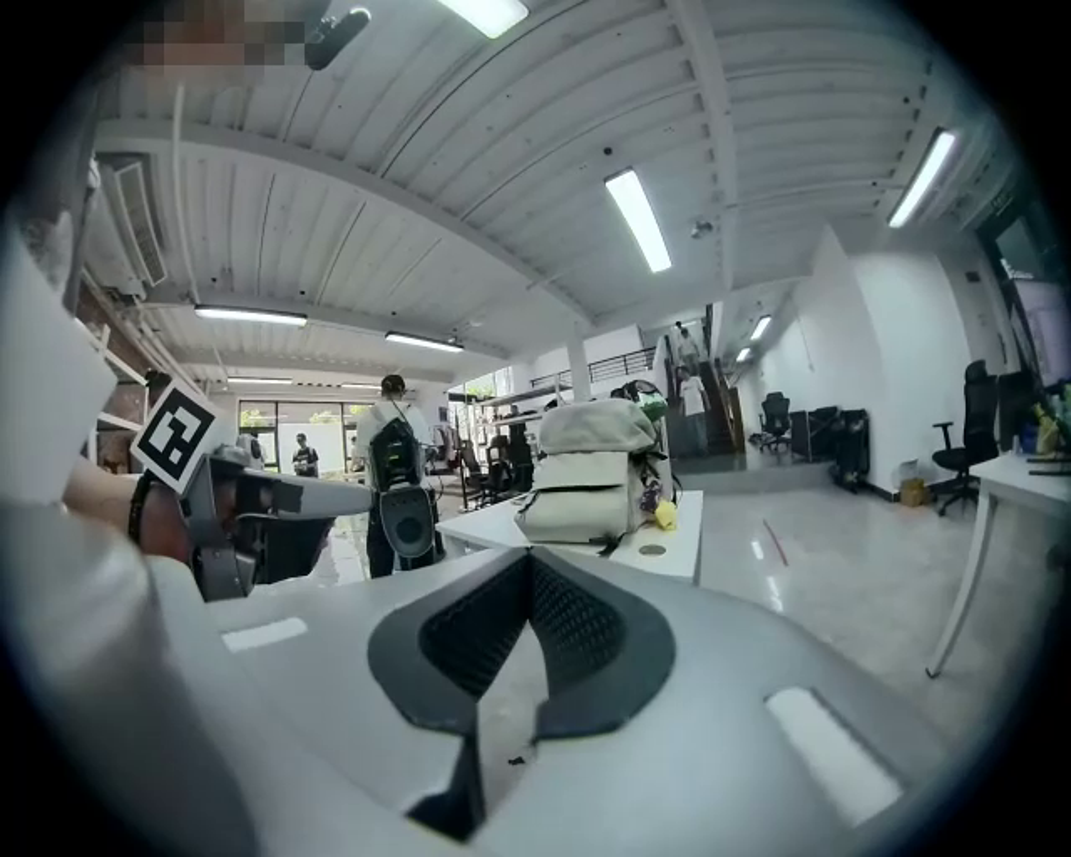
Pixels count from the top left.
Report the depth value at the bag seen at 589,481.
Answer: 56.4 centimeters
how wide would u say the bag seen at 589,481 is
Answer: 28.3 centimeters
